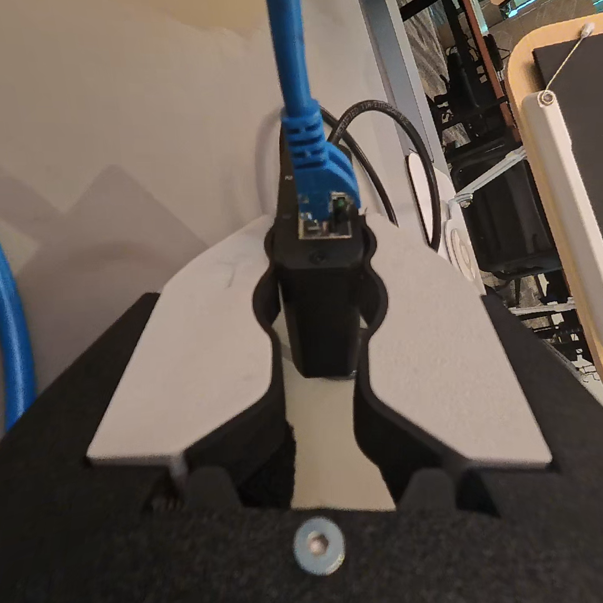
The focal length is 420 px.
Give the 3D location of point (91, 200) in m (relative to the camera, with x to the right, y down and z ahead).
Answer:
(-0.068, -0.034, 0.139)

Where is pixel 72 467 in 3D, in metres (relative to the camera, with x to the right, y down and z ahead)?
(-0.032, 0.023, 0.066)

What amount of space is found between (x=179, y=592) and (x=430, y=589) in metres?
0.027

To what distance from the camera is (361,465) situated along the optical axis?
22.9 cm

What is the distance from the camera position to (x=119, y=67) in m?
0.157

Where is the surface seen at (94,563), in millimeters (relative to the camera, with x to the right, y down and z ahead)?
(-23, 28, 53)

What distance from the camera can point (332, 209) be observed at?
100mm

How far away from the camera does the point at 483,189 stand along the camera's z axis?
1680 millimetres

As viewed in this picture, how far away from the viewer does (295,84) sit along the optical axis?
0.078 metres

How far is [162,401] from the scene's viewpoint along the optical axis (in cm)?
7.4

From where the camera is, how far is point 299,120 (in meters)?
0.083

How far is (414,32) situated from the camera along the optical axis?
12.565 feet

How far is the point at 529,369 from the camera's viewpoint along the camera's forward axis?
76mm
